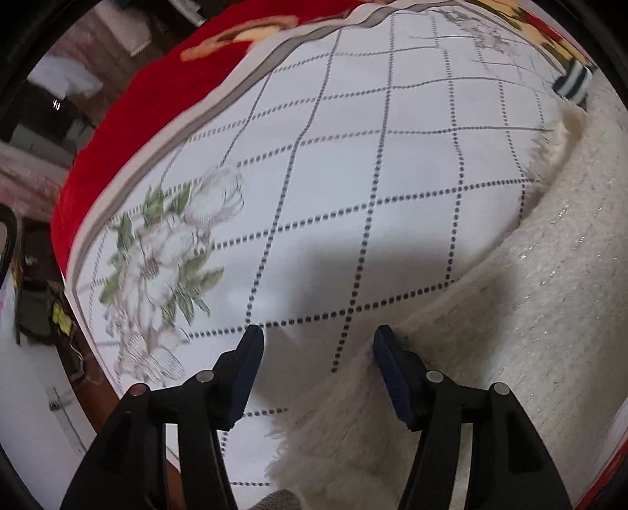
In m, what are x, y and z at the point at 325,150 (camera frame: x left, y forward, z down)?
(-0.005, 0.144, -0.076)

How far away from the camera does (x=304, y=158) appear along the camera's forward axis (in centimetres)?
14.6

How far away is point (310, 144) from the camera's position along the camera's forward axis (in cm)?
14.8

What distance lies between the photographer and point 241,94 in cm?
17.8

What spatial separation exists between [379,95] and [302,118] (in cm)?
6.5

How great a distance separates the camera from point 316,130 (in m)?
0.15

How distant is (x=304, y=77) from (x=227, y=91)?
0.247ft

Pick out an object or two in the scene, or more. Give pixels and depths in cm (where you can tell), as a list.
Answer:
- dark striped cloth (572, 80)
- red blanket (136, 117): 18.6 cm
- white fuzzy garment (530, 313)
- checked white bedspread (353, 157)

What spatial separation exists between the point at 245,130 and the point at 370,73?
0.12 m

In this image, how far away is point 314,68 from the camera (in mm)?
167

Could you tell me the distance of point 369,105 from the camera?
0.488ft

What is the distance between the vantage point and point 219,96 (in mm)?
175

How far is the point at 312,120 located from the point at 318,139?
0.87 inches

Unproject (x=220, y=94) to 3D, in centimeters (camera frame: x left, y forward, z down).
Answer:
(9.5, 17.6, -16.7)

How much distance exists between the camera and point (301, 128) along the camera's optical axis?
0.501 ft
